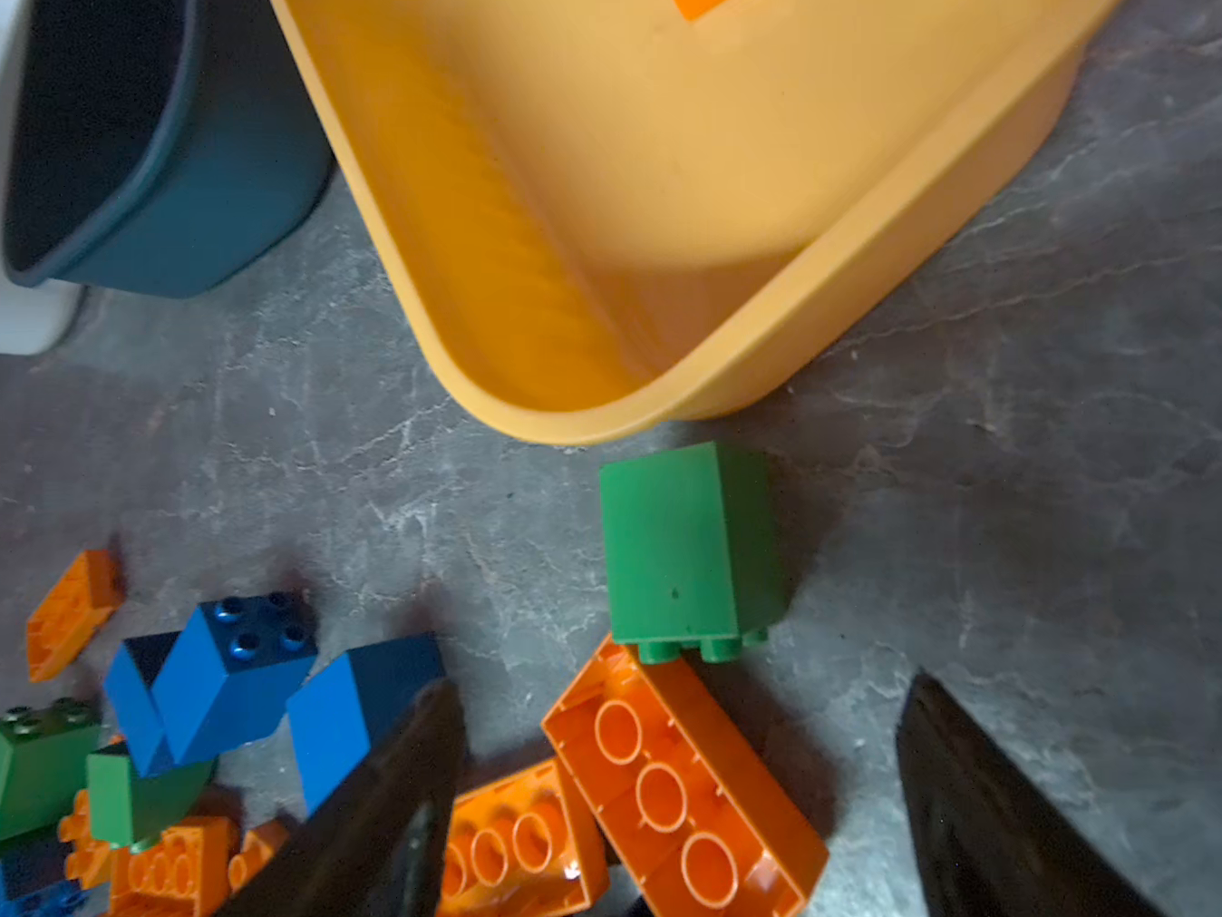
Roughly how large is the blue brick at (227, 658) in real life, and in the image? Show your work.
Actual size ≈ 5.3 cm
Edges: (206, 602), (258, 739)
Size in pixels = √((258 − 206)² + (739 − 602)²) = 147 px
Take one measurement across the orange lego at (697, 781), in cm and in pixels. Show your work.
Actual size ≈ 3.7 cm
Edges: (612, 846), (747, 744)
Size in pixels = √((747 − 612)² + (846 − 744)²) = 169 px
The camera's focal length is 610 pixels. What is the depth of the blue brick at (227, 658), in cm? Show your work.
Distance = focal length × actual size / size in pixels = 610 × 5.3 / 147 = 22.0 cm
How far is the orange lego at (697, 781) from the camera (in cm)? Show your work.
Distance = focal length × actual size / size in pixels = 610 × 3.7 / 169 = 13.4 cm
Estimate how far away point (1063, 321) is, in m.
0.134
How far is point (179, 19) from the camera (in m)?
0.374
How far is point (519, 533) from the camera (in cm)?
19.6
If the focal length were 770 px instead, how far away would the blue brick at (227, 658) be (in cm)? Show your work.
Distance = focal length × actual size / size in pixels = 770 × 5.3 / 147 = 27.8 cm
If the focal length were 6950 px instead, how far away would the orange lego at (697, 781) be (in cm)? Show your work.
Distance = focal length × actual size / size in pixels = 6950 × 3.7 / 169 = 152.2 cm
